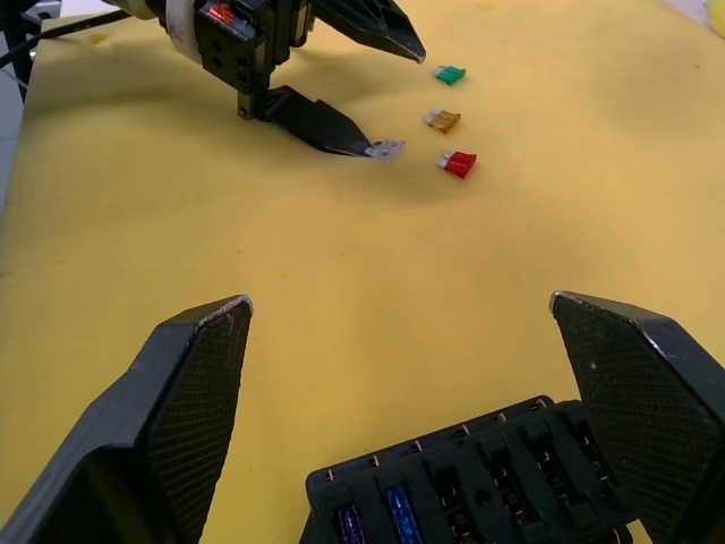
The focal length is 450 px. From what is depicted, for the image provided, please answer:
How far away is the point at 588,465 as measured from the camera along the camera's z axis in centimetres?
14.4

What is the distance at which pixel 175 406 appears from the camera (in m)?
0.064

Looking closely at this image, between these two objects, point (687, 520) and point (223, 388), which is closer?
point (687, 520)

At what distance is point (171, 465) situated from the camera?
0.063 m

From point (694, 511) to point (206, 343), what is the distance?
78 millimetres

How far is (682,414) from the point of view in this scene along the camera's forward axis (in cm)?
6.4

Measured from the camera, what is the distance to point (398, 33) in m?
0.234

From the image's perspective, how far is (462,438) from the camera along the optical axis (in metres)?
0.154

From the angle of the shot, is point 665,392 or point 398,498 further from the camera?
point 398,498

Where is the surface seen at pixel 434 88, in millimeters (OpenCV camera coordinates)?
(52, -129, 322)

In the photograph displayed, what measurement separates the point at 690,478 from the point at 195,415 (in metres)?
0.073

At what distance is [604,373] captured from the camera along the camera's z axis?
8.5 cm

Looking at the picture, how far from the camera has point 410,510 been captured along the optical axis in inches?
5.45

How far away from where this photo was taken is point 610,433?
0.272 feet

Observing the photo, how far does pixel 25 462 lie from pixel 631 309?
0.196 metres

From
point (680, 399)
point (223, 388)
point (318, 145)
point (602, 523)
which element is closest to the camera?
point (680, 399)

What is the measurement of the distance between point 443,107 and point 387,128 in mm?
49

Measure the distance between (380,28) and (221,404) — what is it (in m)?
0.212

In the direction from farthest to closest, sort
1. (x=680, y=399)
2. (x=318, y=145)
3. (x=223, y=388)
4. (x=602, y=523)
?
(x=318, y=145), (x=602, y=523), (x=223, y=388), (x=680, y=399)

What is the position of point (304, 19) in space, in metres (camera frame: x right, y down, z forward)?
(-0.035, -0.147, 0.264)

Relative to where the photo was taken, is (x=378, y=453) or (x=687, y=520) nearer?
(x=687, y=520)

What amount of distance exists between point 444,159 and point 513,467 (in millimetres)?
184

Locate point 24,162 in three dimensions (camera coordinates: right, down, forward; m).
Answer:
(-0.191, -0.060, 0.251)
